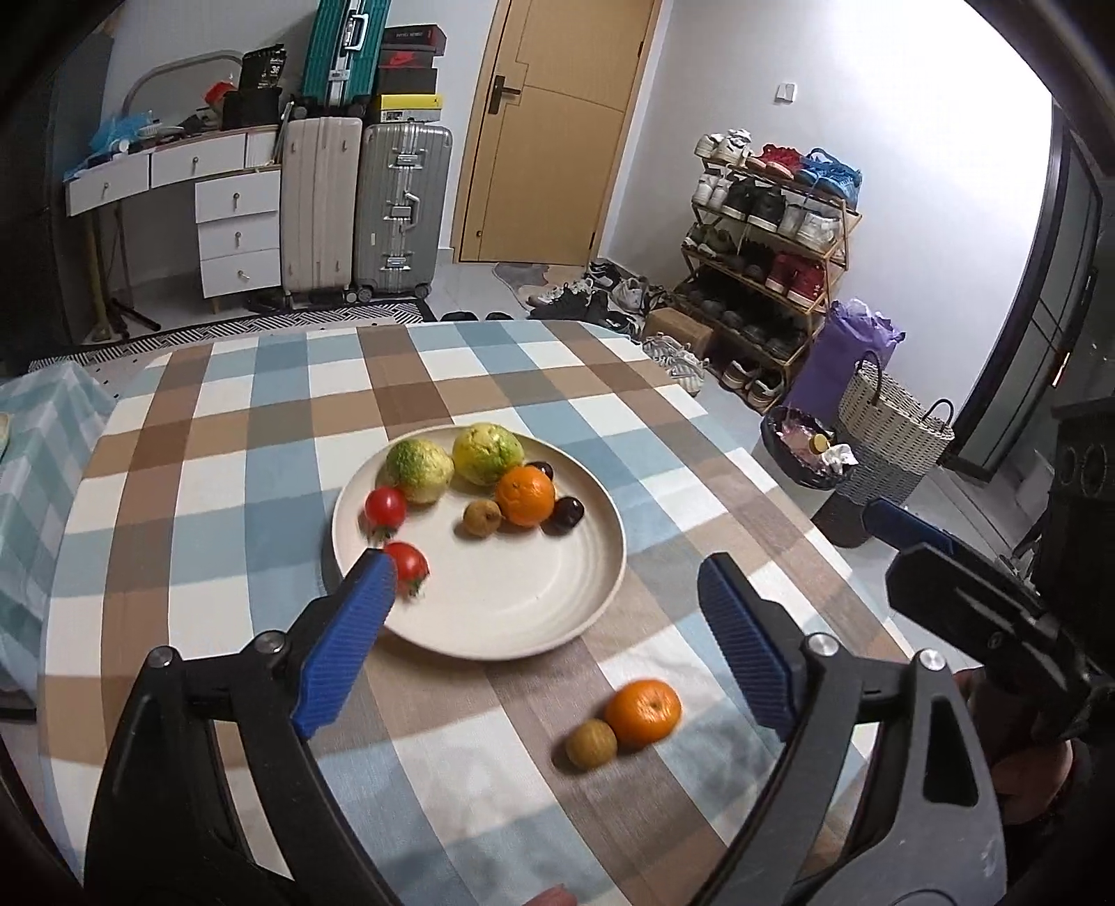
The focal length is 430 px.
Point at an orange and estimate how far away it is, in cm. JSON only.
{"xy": [524, 492], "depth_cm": 29.2}
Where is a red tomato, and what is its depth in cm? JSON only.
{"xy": [412, 567], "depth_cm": 24.0}
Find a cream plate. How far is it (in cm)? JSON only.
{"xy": [516, 592], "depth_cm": 26.9}
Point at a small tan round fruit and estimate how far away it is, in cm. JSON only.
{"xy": [590, 747], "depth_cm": 17.6}
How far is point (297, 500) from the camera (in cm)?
28.6
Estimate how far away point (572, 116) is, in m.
1.880
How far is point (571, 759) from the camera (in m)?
0.179
